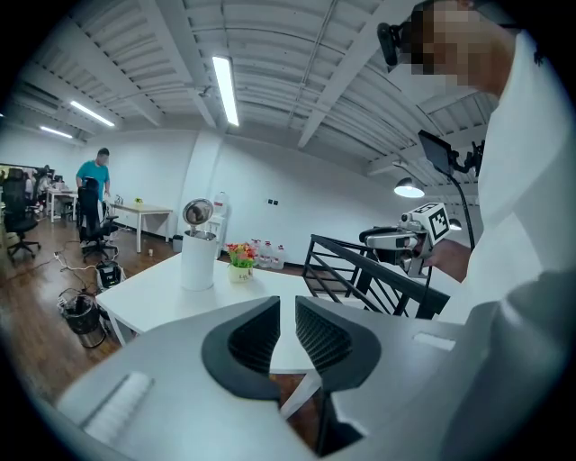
Question: Please tell me the depth of the point at (211, 306) as seen from the camera. Reply in plain English.
Answer: The estimated depth of the point at (211, 306) from the camera is 0.40 metres.

Question: Please tell me the depth of the point at (353, 275) as seen from the camera. Reply in plain English.
Answer: The estimated depth of the point at (353, 275) from the camera is 1.93 metres.

Question: Please tell me the depth of the point at (319, 223) as seen from the camera. Reply in plain English.
Answer: The estimated depth of the point at (319, 223) from the camera is 3.06 metres.

Question: Please tell me the depth of the point at (181, 207) as seen from the camera. Reply in plain English.
Answer: The estimated depth of the point at (181, 207) from the camera is 2.37 metres.

